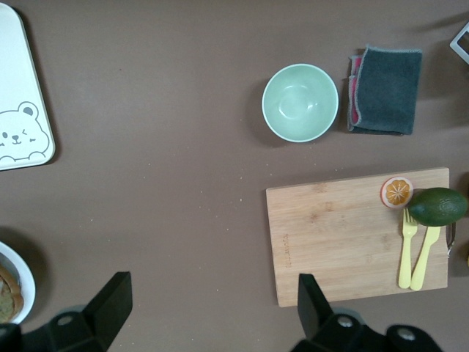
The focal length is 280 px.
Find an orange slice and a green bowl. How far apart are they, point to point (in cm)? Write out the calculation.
Orange slice: at (398, 188), depth ≈ 49.9 cm
Green bowl: at (300, 98), depth ≈ 47.4 cm
Gap across the image ≈ 23.5 cm
Depth gap = 49.9 - 47.4 = 2.5 cm
Distance = √(gap across the image² + depth gap²) = √(23.5² + 2.5²) = 23.6 cm
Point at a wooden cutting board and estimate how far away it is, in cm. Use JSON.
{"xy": [334, 232], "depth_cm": 51.8}
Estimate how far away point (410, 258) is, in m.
0.52
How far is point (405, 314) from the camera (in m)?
0.56
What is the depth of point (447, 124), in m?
0.49
